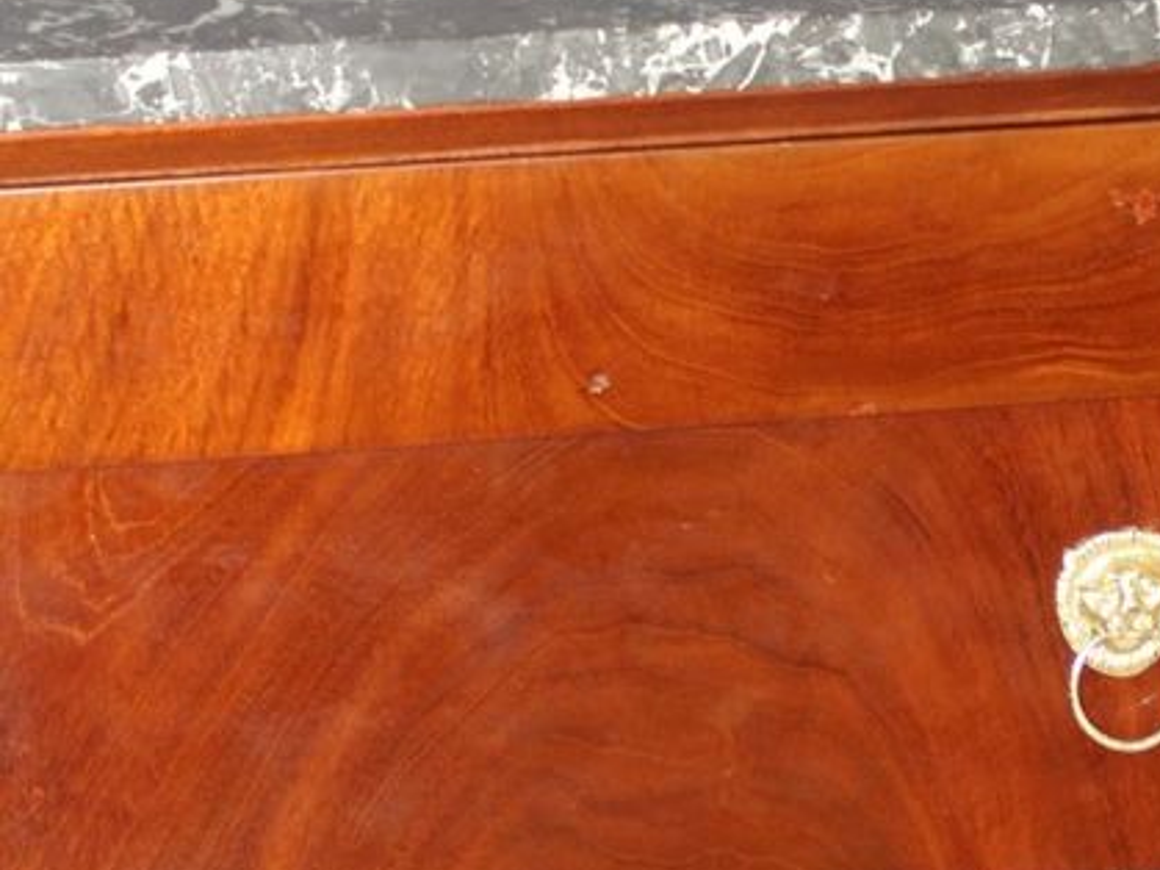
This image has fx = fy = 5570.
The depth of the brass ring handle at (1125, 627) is 2.177 m.
